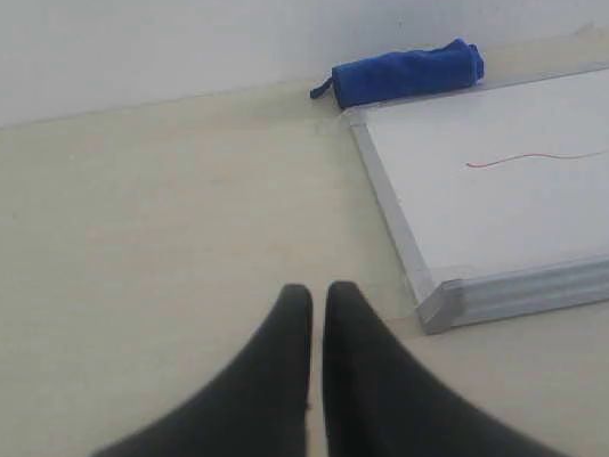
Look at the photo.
pixel column 366, row 132 distance to camera (inches):
21.3
pixel column 191, row 231 distance to camera (inches):
18.2
pixel column 230, row 313 distance to camera (inches):
15.1
pixel column 84, row 109 distance to camera (inches):
26.2
pixel column 464, row 275 distance to camera (inches):
14.6
pixel column 360, row 320 distance to camera (inches):
3.8
